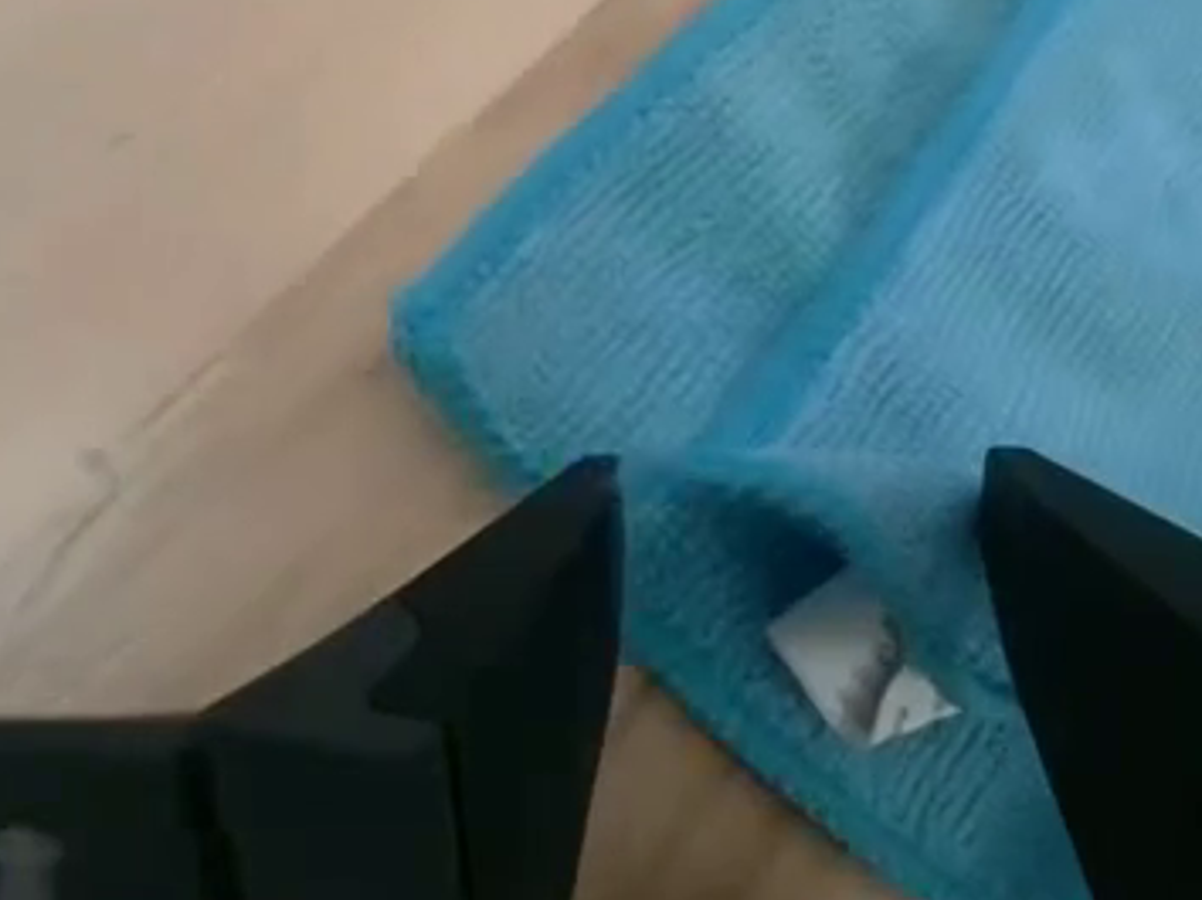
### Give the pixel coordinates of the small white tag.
(840, 657)

